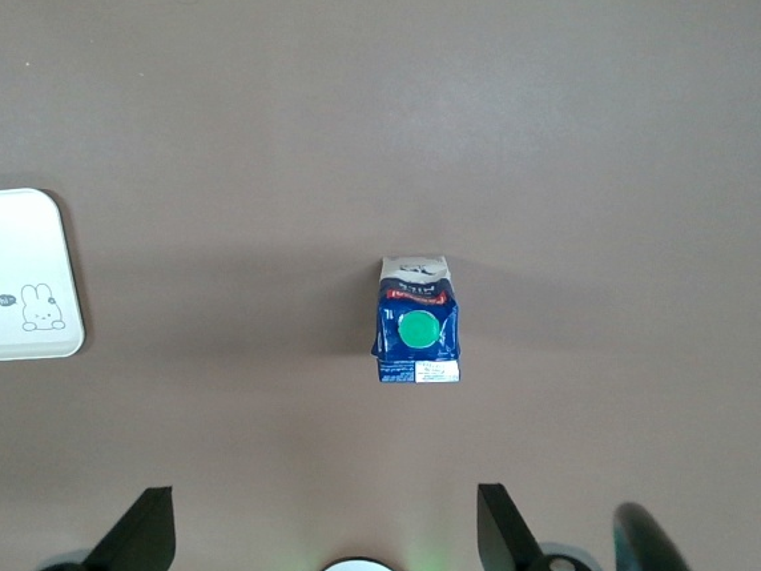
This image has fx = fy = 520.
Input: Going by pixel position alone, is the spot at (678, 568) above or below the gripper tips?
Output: Below.
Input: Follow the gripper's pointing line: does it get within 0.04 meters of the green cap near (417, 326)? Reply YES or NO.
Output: NO.
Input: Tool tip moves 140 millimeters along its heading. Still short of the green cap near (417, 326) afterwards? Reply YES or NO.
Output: YES.
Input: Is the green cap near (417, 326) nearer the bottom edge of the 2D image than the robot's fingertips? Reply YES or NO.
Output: NO.
